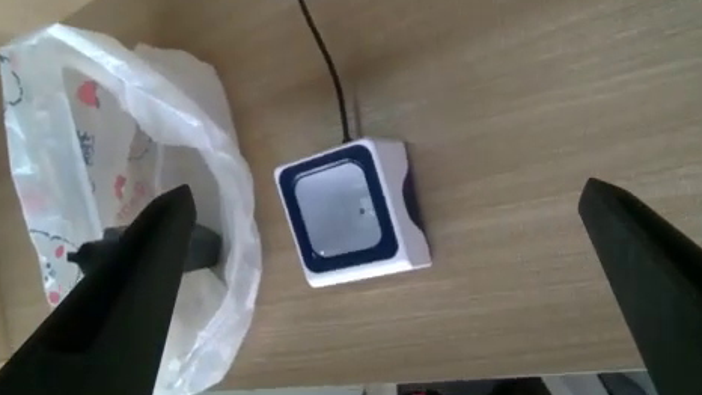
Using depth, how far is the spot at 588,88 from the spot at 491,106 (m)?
~0.069 m.
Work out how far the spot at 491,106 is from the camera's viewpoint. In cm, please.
~39.2 cm.
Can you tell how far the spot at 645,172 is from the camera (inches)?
~13.5 in.
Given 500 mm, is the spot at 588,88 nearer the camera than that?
Yes.
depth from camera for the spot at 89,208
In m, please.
~0.474 m.
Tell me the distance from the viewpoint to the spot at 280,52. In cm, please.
~48.5 cm.
